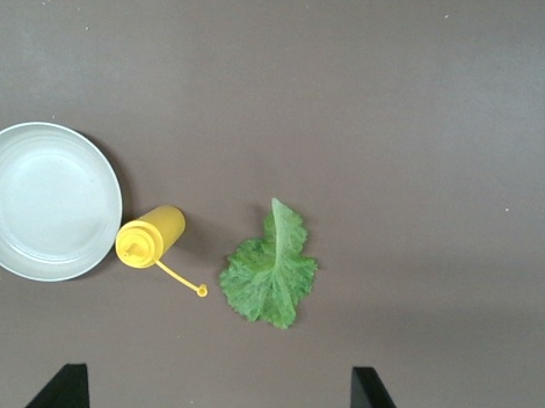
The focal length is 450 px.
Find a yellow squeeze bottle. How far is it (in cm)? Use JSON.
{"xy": [149, 235], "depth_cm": 42.7}
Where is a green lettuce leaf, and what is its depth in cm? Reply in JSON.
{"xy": [267, 278], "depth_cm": 56.3}
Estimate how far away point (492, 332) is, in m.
0.586
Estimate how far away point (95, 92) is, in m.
0.554
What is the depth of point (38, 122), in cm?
53.7
